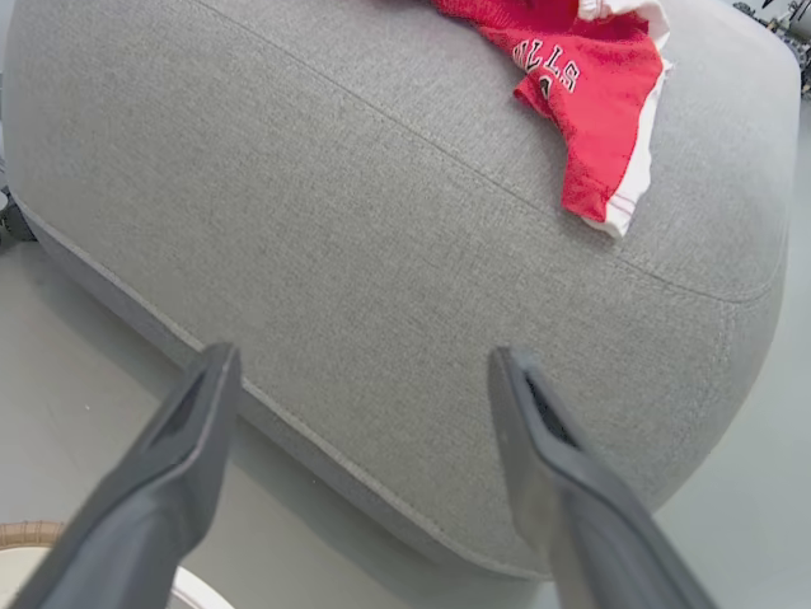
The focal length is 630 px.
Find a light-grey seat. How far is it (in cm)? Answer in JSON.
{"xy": [285, 165], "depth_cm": 35.4}
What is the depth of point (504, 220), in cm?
32.0
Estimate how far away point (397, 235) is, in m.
0.336
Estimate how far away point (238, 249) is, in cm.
38.9
